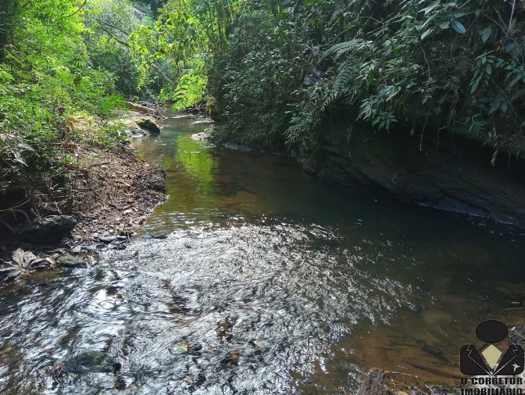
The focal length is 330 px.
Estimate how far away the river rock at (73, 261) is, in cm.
422.3
